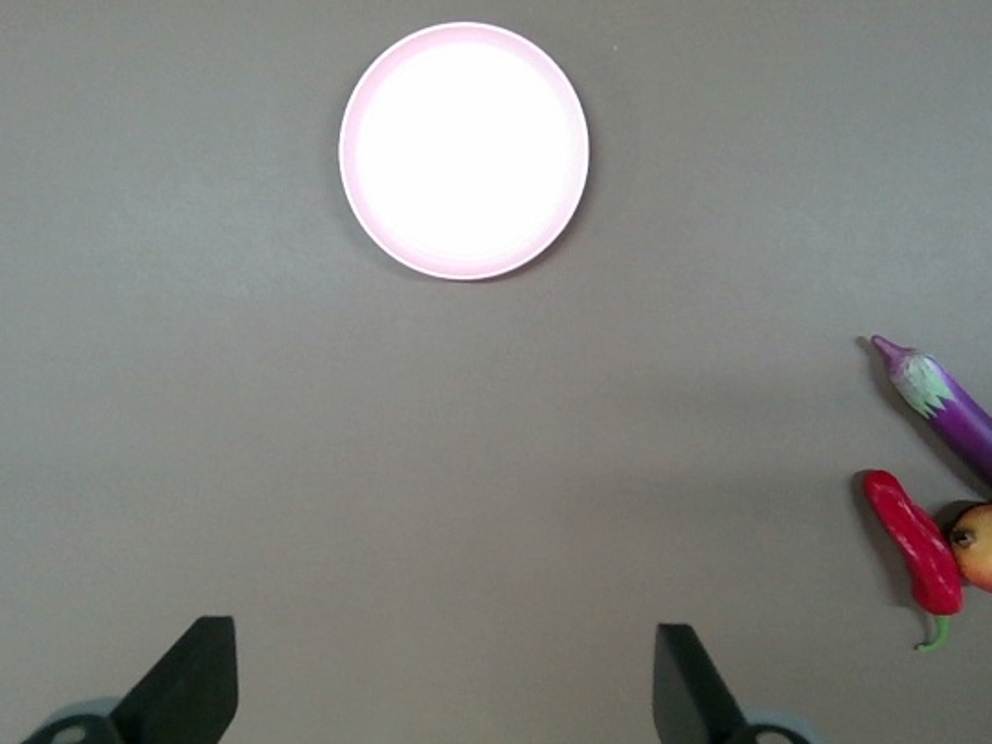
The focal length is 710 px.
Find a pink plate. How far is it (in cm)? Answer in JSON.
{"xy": [462, 147], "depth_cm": 57.8}
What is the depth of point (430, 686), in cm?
64.9
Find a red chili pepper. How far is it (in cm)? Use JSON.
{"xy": [923, 544], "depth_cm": 58.5}
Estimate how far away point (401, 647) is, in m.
0.644
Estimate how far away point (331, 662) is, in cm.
64.8
